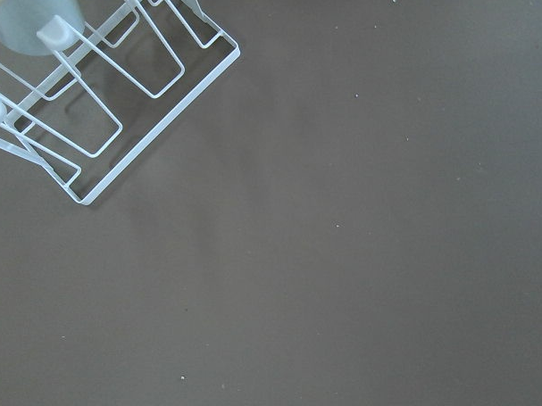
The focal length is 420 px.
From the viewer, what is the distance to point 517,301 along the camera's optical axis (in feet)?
1.204

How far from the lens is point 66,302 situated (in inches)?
16.09

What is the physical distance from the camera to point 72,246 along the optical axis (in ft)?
1.373

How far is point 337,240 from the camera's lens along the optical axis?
1.289ft

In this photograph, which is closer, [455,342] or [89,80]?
[455,342]

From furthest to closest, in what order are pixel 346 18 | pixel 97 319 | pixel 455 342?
pixel 346 18 > pixel 97 319 > pixel 455 342

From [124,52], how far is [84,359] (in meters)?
0.318

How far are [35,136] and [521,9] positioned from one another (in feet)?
1.700

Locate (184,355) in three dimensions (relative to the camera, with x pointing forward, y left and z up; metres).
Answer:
(0.388, 0.081, -0.143)

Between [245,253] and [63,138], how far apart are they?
0.198 metres

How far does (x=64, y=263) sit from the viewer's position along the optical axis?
41.6 centimetres

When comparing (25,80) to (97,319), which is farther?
(25,80)

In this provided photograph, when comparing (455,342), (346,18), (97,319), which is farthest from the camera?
(346,18)

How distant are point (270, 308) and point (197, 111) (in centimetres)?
21.2

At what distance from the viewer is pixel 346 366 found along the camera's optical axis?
0.372 m

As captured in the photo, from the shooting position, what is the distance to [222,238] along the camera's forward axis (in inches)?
15.92

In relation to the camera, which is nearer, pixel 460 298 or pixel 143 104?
pixel 460 298

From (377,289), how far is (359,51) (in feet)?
0.783

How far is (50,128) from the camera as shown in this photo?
358 mm

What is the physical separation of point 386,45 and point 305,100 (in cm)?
10.0

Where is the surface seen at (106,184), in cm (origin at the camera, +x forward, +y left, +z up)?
(42.6, 16.8, 1.9)

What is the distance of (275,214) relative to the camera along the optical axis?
0.403 meters

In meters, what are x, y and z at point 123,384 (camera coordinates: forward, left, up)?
(0.389, 0.138, -0.171)
